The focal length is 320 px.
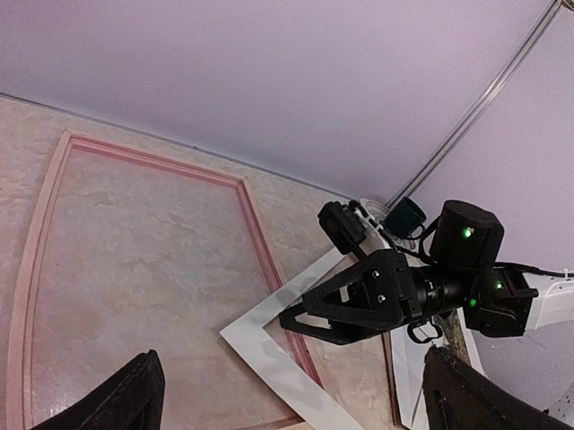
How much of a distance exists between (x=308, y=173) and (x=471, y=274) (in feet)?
1.769

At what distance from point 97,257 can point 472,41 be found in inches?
35.41

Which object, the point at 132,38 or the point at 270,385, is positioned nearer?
the point at 270,385

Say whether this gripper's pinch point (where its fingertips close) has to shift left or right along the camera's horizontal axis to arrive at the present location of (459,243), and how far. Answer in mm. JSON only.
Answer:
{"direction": "right", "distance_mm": 170}

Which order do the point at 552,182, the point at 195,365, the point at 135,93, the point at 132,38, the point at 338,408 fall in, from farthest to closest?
1. the point at 552,182
2. the point at 135,93
3. the point at 132,38
4. the point at 338,408
5. the point at 195,365

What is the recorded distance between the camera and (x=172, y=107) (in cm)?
54.2

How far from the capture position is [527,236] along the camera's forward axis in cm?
64.7

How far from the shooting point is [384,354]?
0.458 meters

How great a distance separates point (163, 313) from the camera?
1.008ft

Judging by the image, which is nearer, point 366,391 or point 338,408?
point 338,408

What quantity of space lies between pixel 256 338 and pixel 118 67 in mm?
478

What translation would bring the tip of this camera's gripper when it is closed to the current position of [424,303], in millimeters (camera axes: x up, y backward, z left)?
(-34, -186, -131)

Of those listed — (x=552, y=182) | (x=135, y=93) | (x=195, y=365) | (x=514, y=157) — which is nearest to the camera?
(x=195, y=365)

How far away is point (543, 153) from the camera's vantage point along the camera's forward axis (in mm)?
633

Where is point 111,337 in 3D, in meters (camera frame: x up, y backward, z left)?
(-0.115, -0.253, 0.166)

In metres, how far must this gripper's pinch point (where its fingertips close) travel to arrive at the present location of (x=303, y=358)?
0.292

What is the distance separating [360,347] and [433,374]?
391mm

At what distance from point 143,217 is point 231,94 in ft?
0.999

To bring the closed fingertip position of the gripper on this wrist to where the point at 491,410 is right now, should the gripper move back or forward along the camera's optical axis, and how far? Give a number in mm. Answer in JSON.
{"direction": "back", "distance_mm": 41}

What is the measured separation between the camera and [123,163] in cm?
43.4

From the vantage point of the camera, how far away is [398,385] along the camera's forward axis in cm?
41.0

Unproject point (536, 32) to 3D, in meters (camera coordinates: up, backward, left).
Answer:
(0.551, -0.630, -0.750)

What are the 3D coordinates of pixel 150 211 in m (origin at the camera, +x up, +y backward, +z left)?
(0.005, -0.401, 0.186)

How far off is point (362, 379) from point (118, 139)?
53.2cm

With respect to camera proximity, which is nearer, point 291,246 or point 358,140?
point 291,246

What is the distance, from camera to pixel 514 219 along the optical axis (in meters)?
0.685

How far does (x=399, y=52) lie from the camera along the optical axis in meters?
0.607
